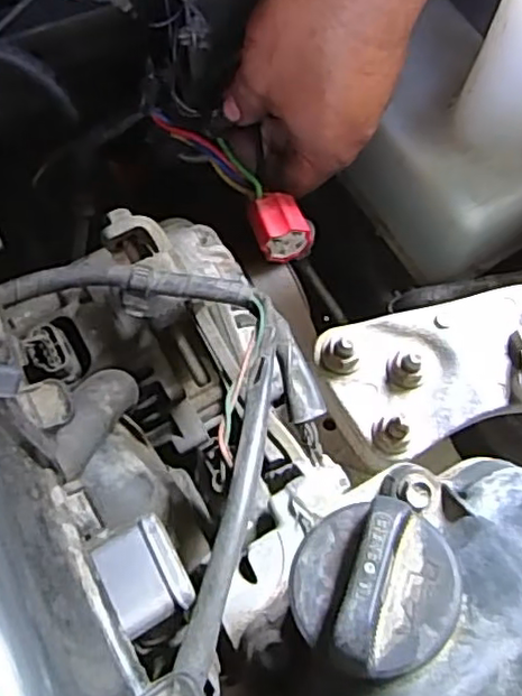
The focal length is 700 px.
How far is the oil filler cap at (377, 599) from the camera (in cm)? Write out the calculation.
Endpoints: (379, 495), (379, 680)
Physical size ≈ 5.1 cm
Size in pixels = 680 - 495 = 185 px
Depth = focal length · physical size / size in pixels = 700 · 5.1 / 185 = 19.3 cm
